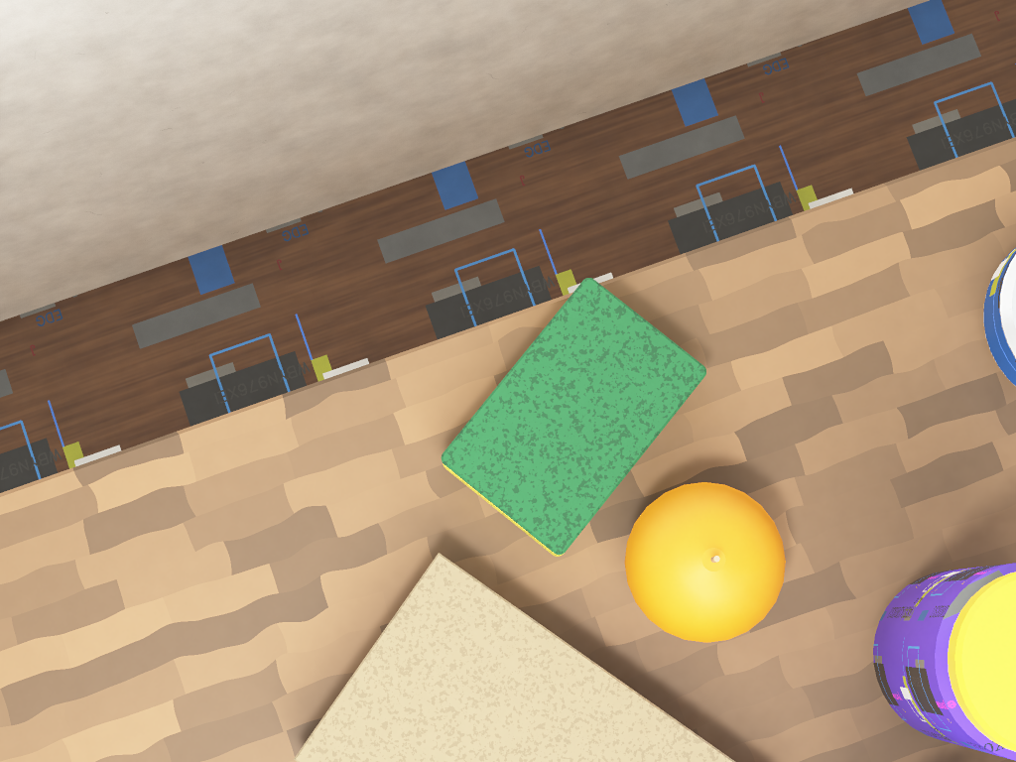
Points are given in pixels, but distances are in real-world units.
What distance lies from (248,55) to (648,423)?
0.62 m

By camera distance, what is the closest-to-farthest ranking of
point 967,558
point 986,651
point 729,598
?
point 986,651
point 729,598
point 967,558

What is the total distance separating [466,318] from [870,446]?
976 millimetres

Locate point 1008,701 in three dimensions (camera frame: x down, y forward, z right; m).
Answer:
(0.118, 0.639, 0.185)

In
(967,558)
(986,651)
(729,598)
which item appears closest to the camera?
(986,651)

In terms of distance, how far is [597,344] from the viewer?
2.511 feet

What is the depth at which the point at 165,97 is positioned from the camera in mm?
1289

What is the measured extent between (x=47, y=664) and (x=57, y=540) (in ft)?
0.18

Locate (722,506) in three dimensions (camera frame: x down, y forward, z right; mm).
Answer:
(53, 727, 90)

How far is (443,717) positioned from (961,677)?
0.22 m

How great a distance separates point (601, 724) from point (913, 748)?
146 mm

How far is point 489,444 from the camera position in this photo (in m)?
0.76

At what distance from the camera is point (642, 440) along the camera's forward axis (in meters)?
0.76

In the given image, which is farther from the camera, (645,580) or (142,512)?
(142,512)

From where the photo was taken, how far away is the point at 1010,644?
0.64 metres

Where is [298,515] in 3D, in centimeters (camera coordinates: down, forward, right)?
(6.1, 78.1, -9.5)

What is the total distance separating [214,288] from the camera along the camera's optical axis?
5.706 ft

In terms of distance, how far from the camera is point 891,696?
750 mm

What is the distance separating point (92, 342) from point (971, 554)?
3.748 feet

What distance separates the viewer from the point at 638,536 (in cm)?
73.6

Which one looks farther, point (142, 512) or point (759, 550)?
point (142, 512)

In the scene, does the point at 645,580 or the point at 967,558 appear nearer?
the point at 645,580

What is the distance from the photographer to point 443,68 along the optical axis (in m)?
1.45
